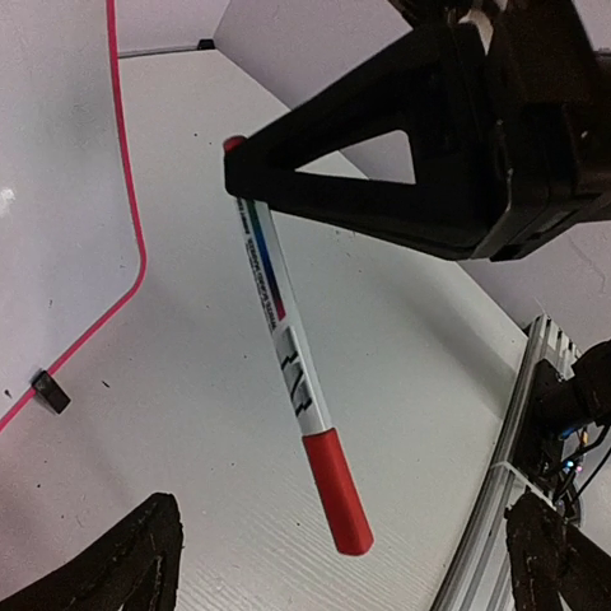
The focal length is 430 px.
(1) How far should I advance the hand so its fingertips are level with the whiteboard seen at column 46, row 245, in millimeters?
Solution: 133
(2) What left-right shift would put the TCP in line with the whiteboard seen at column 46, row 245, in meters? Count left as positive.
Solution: +0.171
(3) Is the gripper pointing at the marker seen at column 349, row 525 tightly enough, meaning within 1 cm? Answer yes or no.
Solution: no
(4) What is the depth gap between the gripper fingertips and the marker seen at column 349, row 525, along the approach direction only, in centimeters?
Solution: 1.5
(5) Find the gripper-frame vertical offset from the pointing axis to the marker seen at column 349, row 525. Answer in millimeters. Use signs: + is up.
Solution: -26
